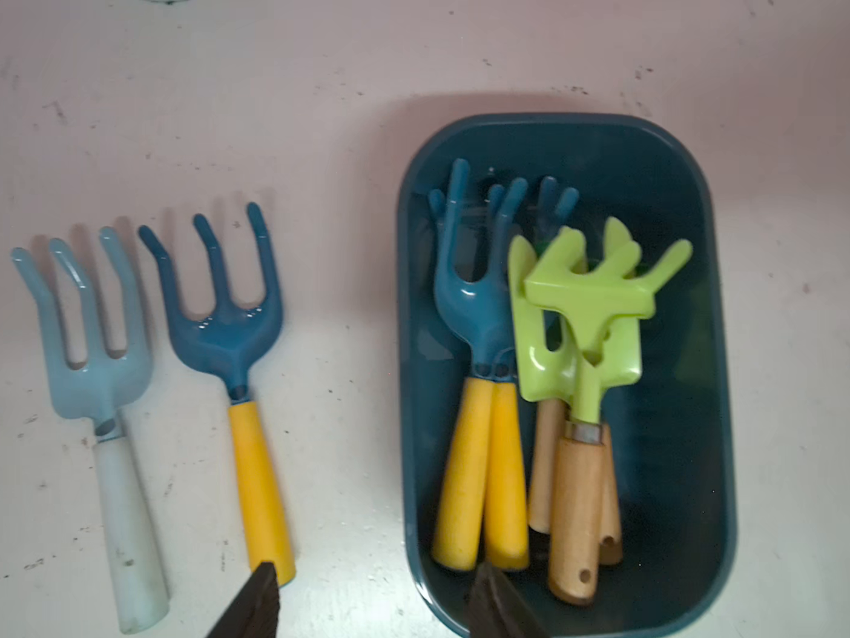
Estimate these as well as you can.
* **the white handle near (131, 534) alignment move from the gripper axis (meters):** 0.136 left; 0.098 down
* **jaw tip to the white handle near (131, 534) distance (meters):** 0.196
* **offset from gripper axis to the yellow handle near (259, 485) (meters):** 0.066 left; 0.080 down
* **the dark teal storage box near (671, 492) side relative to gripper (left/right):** right
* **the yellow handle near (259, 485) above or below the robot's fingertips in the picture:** above
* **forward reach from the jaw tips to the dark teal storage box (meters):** 0.110
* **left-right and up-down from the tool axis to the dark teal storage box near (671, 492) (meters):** 0.169 right; 0.079 down
